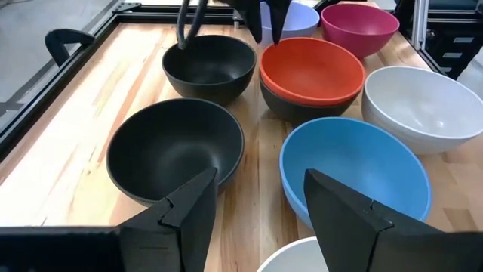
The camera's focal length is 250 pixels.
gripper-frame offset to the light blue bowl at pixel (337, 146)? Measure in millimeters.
Right: 111 mm, down: 61 mm, forward: 195 mm
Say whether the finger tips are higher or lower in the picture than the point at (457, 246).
Higher
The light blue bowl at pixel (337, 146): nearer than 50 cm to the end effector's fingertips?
Yes
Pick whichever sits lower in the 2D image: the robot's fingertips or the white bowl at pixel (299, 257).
The white bowl at pixel (299, 257)
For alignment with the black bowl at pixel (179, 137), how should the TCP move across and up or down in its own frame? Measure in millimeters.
Left: 99 mm, down: 59 mm
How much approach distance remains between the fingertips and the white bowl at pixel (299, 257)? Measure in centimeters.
5.7 cm
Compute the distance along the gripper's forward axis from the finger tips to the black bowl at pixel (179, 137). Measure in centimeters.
22.4 cm
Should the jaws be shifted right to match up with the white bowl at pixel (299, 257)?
Yes
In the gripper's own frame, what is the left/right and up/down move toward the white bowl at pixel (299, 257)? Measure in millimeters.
Right: 35 mm, down: 103 mm
